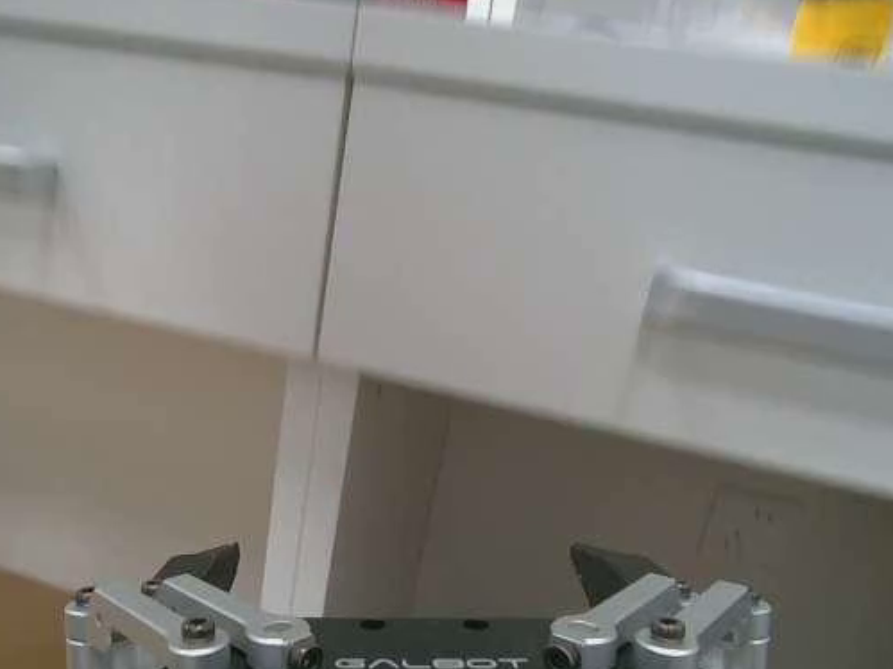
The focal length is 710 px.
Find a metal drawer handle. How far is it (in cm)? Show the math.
Position in the image: (868, 333)
Edges: (798, 345), (808, 292)
Size in pixels = √((808 - 798)² + (345 - 292)²) = 54 px
Real size ≈ 2.0 cm
Distance = focal length × real size / size in pixels = 710 × 2.0 / 54 = 26.3 cm
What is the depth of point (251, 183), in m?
0.320
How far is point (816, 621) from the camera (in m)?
0.770
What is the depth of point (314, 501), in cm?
41.0
